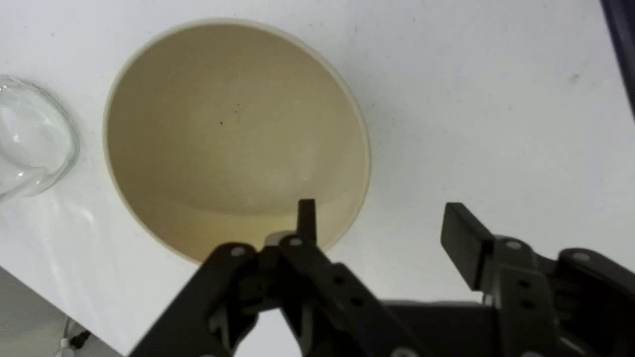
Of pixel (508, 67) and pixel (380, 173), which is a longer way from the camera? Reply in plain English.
That's pixel (380, 173).
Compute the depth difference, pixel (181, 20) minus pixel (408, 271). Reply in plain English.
Looks like -0.061m.
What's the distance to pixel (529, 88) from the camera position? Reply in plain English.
0.239m or so.
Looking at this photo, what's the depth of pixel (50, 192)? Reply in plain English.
Approximately 0.307m.
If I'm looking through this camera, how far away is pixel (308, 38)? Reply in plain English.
About 0.243m from the camera.
